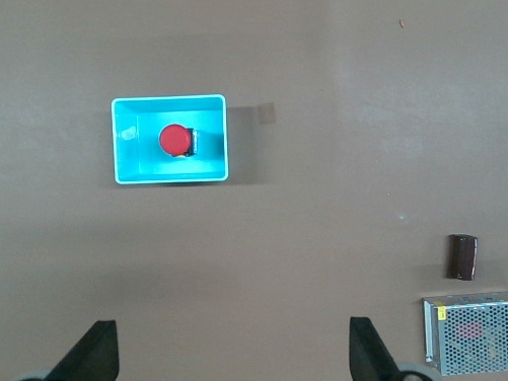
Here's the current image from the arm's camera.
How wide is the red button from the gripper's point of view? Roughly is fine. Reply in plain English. The width of the red button is 4 cm.
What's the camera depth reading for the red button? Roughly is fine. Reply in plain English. From the viewpoint of this photo, the red button is 48 cm away.
